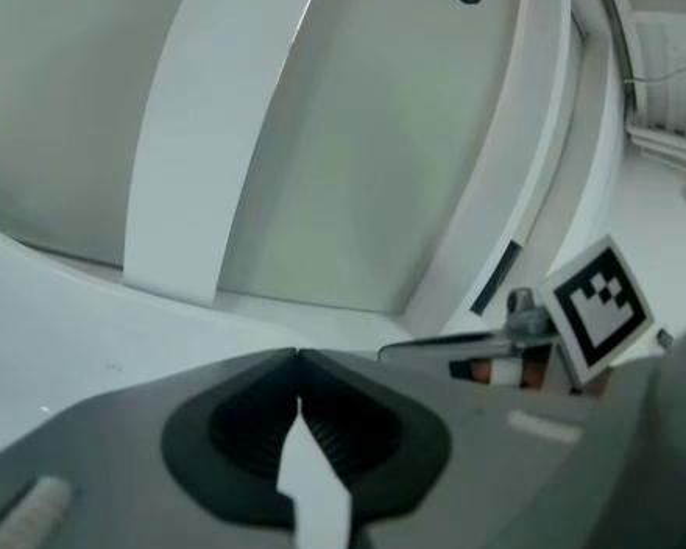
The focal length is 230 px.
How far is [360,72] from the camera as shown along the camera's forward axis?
49.2 cm

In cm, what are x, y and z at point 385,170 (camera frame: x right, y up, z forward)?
(14.3, 31.8, 69.1)

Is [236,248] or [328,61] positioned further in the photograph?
[236,248]

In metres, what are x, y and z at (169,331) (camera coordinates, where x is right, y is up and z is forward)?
(-0.359, -0.136, 0.412)

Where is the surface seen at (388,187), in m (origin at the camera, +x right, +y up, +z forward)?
(0.156, 0.275, 0.731)

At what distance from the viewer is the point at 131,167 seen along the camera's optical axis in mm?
364

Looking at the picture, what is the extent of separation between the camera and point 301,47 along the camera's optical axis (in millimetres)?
398

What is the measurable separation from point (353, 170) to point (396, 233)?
0.304 m

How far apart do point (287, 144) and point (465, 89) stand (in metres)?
0.681

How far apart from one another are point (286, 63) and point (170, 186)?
1.331 feet

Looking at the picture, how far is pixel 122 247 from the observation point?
0.448 meters

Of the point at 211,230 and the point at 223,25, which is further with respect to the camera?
the point at 211,230

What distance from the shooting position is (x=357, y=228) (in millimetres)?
764

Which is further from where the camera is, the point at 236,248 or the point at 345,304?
the point at 345,304

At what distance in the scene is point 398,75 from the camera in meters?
0.537

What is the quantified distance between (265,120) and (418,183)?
0.547 m

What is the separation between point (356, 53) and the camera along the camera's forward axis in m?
0.458

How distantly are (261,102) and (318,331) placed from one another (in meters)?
0.666

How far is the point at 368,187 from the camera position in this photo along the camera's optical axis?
69.9 centimetres

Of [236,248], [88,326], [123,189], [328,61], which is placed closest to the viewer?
[88,326]

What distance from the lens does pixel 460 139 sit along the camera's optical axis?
756 mm

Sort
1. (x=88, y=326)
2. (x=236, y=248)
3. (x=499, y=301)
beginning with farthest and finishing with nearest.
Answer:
1. (x=499, y=301)
2. (x=236, y=248)
3. (x=88, y=326)

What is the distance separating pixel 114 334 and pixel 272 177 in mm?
537
